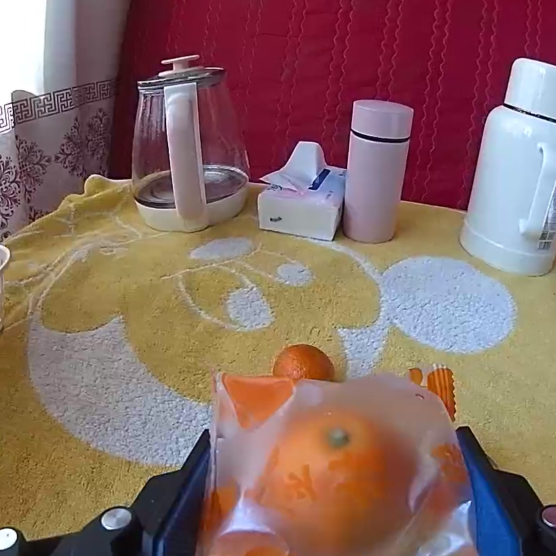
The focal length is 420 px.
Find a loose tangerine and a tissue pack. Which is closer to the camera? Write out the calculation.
Loose tangerine: pixel (304, 363), depth ≈ 25.7 cm
Tissue pack: pixel (304, 202), depth ≈ 44.4 cm
Depths: 25.7 < 44.4
Answer: loose tangerine
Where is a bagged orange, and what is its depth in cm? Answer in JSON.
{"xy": [334, 490], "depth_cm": 8.8}
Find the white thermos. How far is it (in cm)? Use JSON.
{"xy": [531, 165], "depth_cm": 37.4}
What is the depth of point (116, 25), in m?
0.715
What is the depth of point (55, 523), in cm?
17.1
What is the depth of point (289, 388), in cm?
11.0
